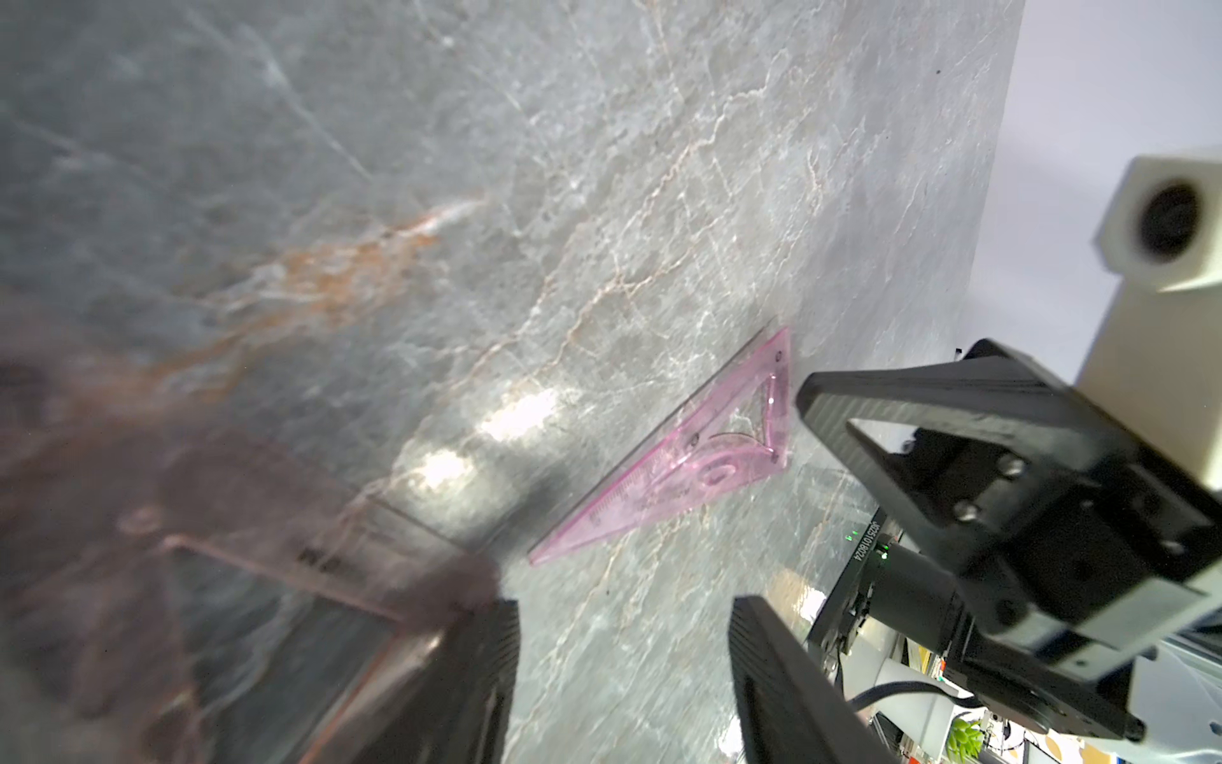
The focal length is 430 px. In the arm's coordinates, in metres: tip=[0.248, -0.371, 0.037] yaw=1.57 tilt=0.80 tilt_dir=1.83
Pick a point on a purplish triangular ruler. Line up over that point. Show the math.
Purplish triangular ruler: at (694, 463)
Spot straight below the gripper: (562, 575)
Gap right in the image ≈ 0.054 m
Gap up in the image ≈ 0.010 m
Image right, in the arm's axes = (cos(yaw), sin(yaw)) = (cos(1.57), sin(1.57)) = (0.001, 1.000)
Image up, in the arm's axes = (-sin(yaw), cos(yaw)) = (-1.000, 0.001)
Move = gap right × image right + gap up × image up = 0.054 × (0.001, 1.000) + 0.010 × (-1.000, 0.001) = (-0.010, 0.054) m
Target = tip + move = (0.248, -0.371) + (-0.010, 0.054) = (0.238, -0.317) m
Length of the move = √((-0.010)² + 0.054²) = 0.055 m
Lined up already (within 0.02 m)? 0.055 ≥ 0.02, so no
